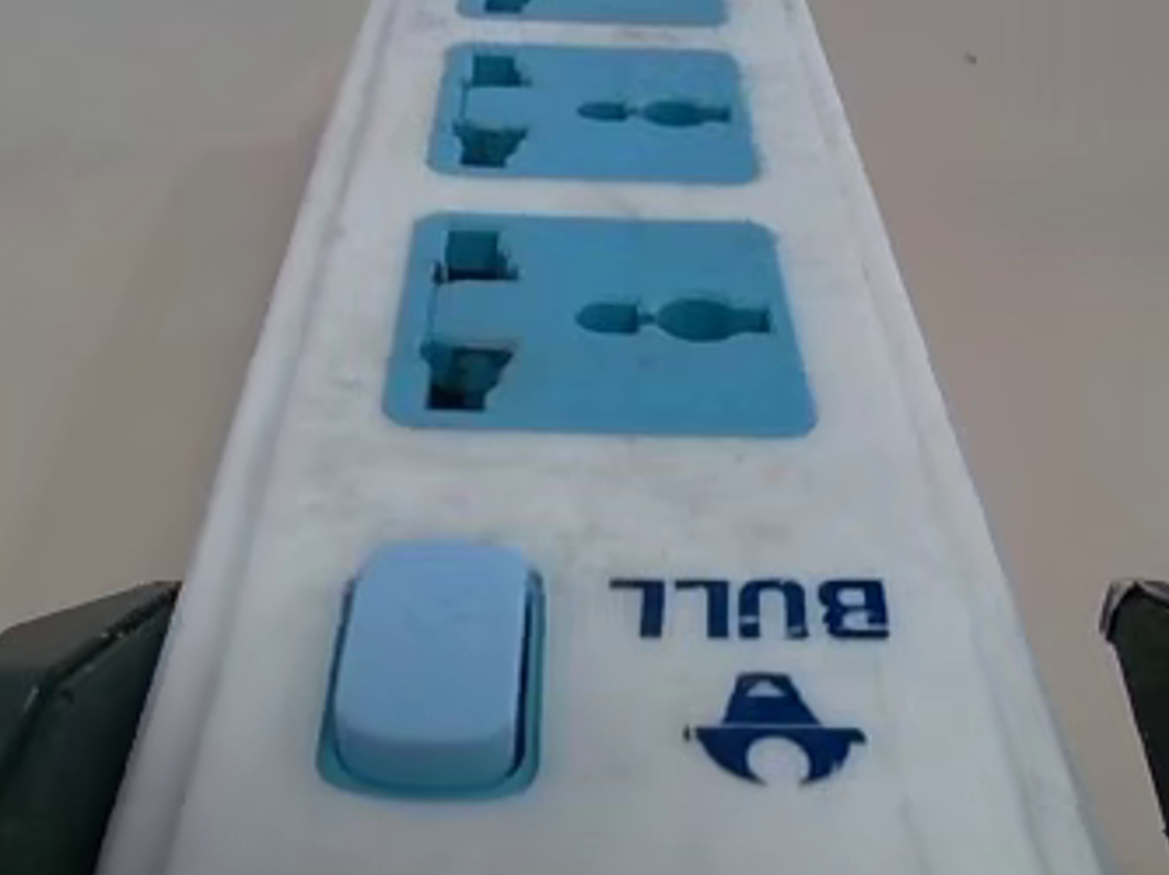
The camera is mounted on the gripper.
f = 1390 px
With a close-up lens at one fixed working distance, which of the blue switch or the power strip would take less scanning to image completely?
the blue switch
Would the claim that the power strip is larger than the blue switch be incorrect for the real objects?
no
